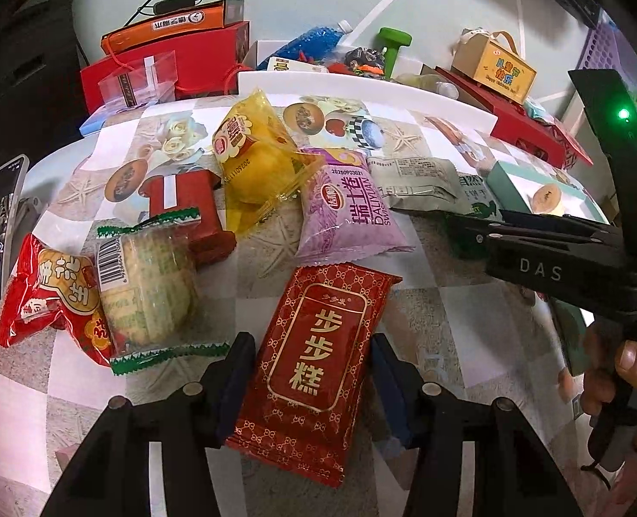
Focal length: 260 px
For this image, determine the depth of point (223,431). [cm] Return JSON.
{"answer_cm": 6.2}

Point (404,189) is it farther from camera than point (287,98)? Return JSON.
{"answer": false}

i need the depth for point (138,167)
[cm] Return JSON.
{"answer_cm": 18.2}

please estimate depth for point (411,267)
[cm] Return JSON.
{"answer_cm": 16.2}

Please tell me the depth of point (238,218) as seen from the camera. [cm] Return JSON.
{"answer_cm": 15.5}

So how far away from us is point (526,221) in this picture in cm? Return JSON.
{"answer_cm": 15.4}

